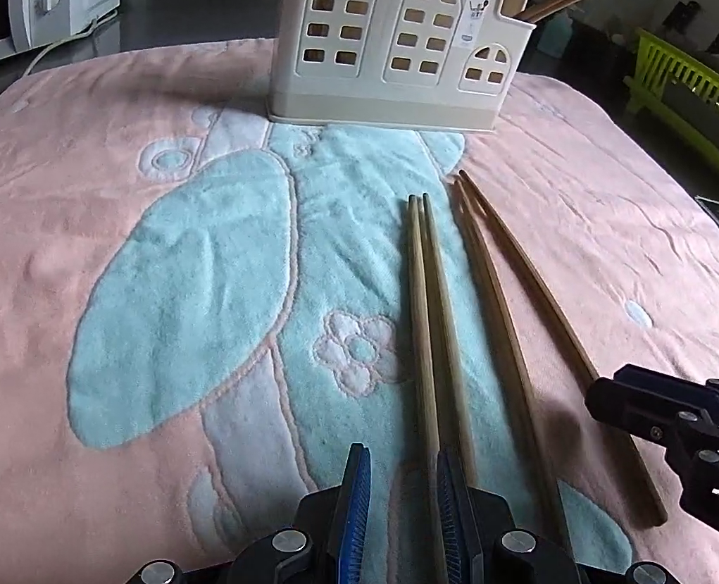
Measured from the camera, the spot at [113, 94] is 318 millimeters away.
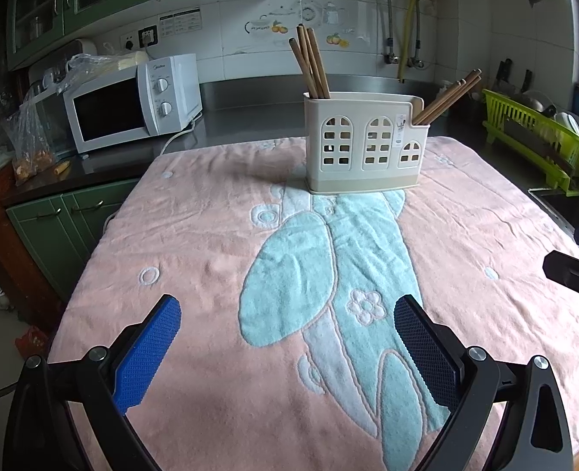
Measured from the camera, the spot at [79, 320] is 216 millimeters away.
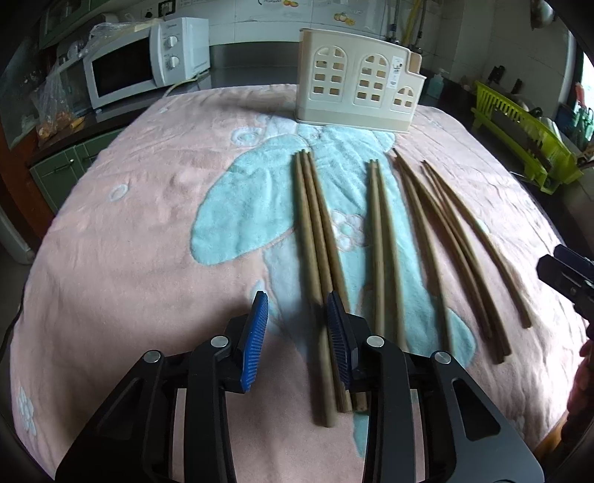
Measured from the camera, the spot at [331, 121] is 301 millimeters away.
